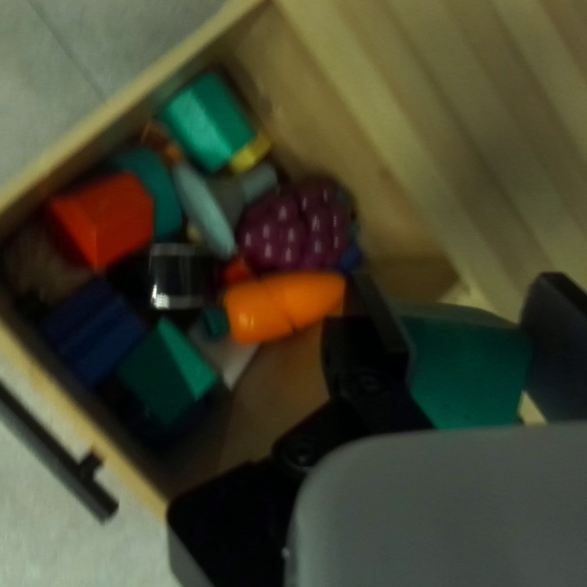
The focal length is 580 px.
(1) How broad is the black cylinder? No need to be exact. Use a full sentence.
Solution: The span of the black cylinder from edge to edge is 4 centimetres.
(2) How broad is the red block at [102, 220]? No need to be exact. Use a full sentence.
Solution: The span of the red block at [102, 220] from edge to edge is 5 centimetres.
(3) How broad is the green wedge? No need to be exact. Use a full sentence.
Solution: The span of the green wedge from edge to edge is 4 centimetres.
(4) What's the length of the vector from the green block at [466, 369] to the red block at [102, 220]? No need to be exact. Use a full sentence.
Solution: A string stretched from the green block at [466, 369] to the red block at [102, 220] would measure 18 centimetres.
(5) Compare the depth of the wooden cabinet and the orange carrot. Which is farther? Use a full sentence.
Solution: Of the wooden cabinet and the orange carrot, the one sitting further away is the orange carrot.
